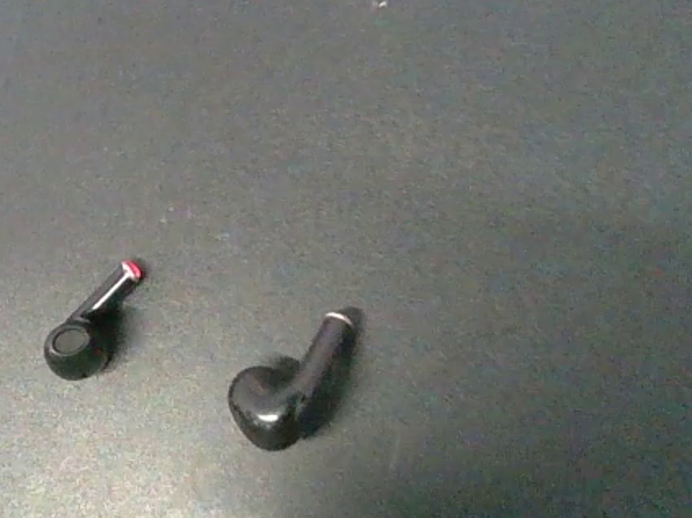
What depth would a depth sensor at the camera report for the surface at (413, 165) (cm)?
15.7 centimeters.
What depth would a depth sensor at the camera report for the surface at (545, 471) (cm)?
14.1 centimeters.
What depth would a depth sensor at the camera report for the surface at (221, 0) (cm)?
17.7 centimeters.
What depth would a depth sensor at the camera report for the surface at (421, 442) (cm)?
14.7 centimeters.
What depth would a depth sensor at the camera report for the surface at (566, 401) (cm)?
14.2 centimeters.
